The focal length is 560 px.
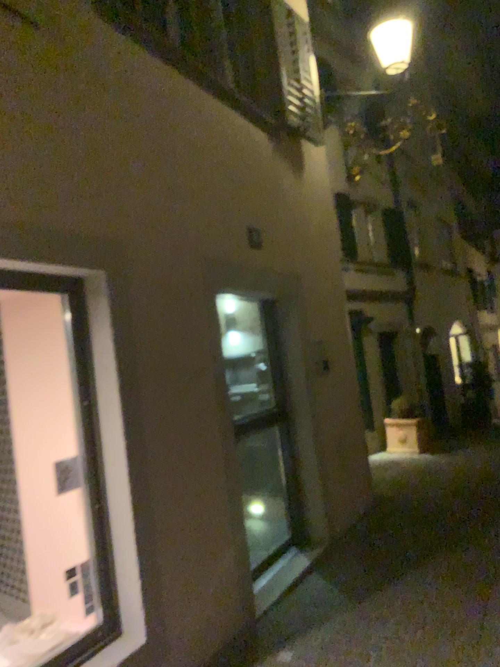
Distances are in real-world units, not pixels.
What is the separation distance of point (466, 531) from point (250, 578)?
6.63ft

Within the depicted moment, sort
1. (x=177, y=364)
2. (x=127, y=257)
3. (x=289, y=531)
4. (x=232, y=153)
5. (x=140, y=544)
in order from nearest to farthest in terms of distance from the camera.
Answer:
1. (x=140, y=544)
2. (x=127, y=257)
3. (x=177, y=364)
4. (x=232, y=153)
5. (x=289, y=531)

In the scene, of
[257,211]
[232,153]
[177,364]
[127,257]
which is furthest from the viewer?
[257,211]

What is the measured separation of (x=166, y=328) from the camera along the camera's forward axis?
3033 millimetres

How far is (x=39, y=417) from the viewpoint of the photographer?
2.79 meters

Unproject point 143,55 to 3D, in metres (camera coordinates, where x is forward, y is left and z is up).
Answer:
(3.18, 0.60, 1.53)

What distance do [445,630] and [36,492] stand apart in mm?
2345

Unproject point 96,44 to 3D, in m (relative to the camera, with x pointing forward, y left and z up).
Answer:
(2.80, 0.76, 1.40)

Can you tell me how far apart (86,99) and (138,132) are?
39 cm

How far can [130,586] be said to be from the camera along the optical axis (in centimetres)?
262

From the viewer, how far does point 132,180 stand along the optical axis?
2924 millimetres

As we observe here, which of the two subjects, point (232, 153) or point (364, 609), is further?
point (232, 153)

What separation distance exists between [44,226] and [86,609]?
179 cm

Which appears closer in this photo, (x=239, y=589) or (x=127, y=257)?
(x=127, y=257)

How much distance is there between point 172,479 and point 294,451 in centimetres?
206

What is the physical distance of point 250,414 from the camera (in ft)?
15.5

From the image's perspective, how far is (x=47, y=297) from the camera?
279 cm

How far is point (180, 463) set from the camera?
297 centimetres

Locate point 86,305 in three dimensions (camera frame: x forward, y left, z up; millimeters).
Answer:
(2713, 784, 103)

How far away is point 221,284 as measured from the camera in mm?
3686

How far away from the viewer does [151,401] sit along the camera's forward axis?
9.13 ft

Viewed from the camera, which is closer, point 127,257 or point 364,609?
point 127,257

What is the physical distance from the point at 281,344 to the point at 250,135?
1697 mm
